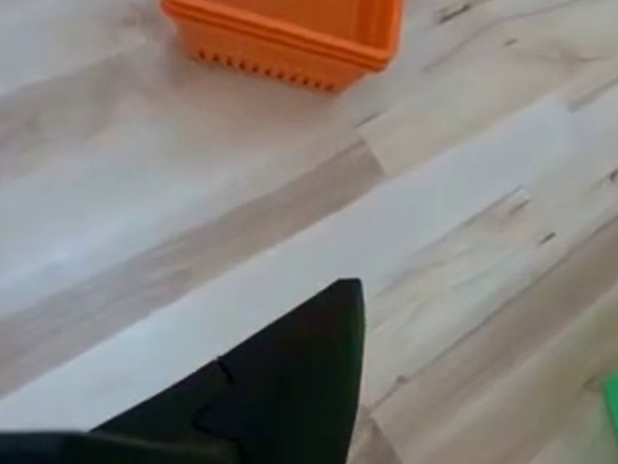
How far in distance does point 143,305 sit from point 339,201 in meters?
0.113

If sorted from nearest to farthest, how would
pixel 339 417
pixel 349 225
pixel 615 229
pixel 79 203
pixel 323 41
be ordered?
1. pixel 339 417
2. pixel 323 41
3. pixel 79 203
4. pixel 349 225
5. pixel 615 229

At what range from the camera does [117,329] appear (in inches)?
12.86

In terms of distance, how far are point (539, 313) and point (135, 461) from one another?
36.2 centimetres

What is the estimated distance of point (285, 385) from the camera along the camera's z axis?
0.072 metres

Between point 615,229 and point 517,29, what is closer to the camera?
point 615,229

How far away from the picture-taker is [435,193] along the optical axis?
1.255ft

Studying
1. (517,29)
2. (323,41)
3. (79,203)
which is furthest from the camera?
(517,29)

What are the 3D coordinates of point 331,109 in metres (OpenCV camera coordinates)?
(0.014, -0.073, 0.384)

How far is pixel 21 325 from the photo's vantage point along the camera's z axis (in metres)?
0.319

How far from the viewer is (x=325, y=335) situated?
8.4 centimetres

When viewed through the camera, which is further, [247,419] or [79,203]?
[79,203]

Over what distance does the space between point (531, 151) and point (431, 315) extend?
5.32 inches

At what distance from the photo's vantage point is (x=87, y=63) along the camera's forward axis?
1.187ft

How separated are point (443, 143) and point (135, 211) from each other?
0.180m

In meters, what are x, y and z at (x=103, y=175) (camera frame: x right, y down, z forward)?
(-0.099, -0.029, 0.346)

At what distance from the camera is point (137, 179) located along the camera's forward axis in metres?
0.349

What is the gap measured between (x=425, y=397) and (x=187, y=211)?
15.8 centimetres

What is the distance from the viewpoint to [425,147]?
391mm

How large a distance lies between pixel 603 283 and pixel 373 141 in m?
0.173

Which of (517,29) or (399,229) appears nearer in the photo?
(399,229)

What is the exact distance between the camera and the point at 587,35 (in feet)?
1.481

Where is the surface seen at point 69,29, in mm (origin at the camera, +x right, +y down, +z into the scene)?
(-123, -107, 365)
